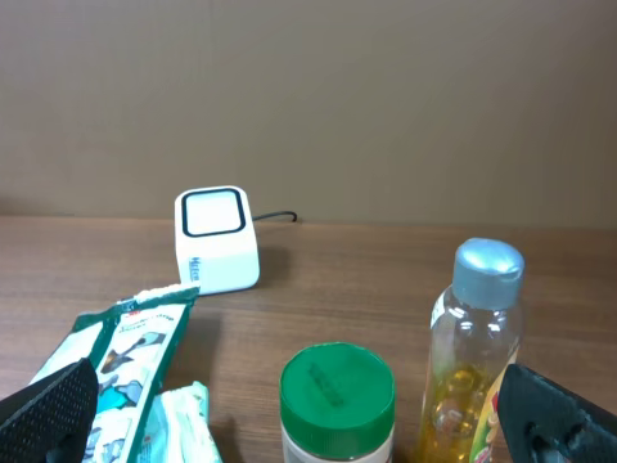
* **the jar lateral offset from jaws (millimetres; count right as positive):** 19
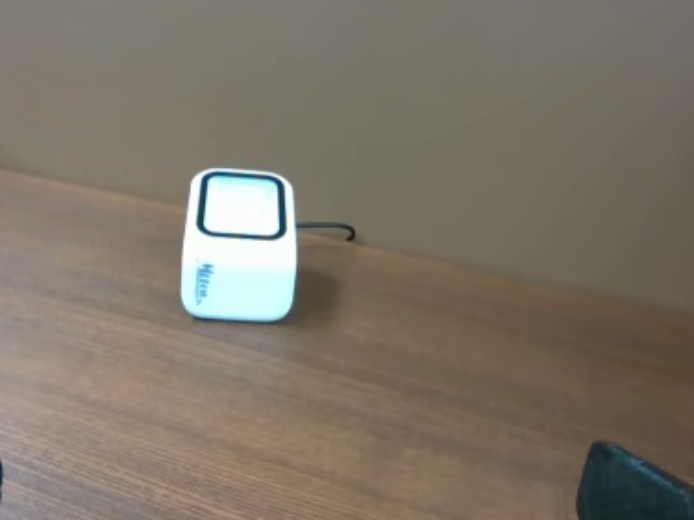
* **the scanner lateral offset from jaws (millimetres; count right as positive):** -40
